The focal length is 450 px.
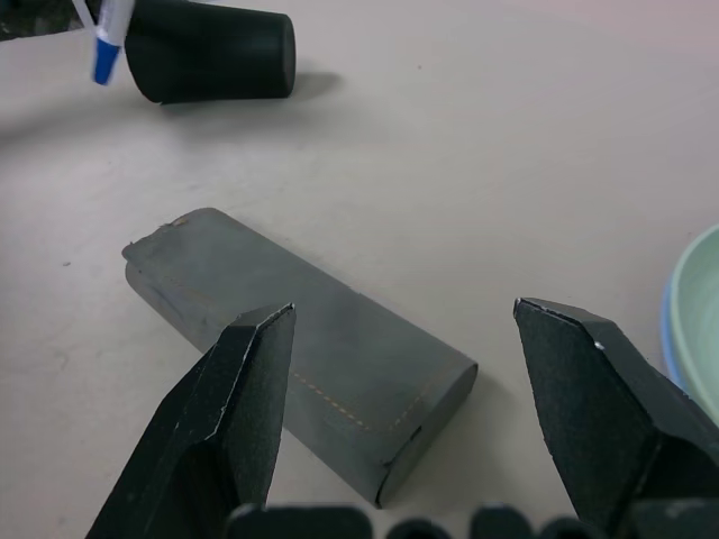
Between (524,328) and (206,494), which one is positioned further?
(524,328)

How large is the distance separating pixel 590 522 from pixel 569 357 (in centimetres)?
2.5

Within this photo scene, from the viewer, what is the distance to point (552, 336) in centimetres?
8.1

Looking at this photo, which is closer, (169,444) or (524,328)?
(169,444)

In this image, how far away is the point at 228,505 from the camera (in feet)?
0.20

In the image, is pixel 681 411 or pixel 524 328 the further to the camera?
pixel 524 328

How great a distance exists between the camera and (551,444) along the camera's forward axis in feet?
0.27

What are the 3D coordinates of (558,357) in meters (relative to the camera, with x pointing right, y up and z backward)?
(0.037, -0.016, -0.078)

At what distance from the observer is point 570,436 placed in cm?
7.3

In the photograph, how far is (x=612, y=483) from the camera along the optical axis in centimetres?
6.2

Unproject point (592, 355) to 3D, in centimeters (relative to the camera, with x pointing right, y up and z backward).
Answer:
(3.7, -1.3, -6.8)

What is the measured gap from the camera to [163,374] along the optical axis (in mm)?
137

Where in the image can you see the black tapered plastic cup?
(215, 51)

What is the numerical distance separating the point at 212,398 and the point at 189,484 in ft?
0.04

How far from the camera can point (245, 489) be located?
6.5 centimetres

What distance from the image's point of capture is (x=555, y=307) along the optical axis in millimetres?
85

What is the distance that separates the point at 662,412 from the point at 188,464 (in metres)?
0.06

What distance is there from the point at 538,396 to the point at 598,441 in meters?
0.02
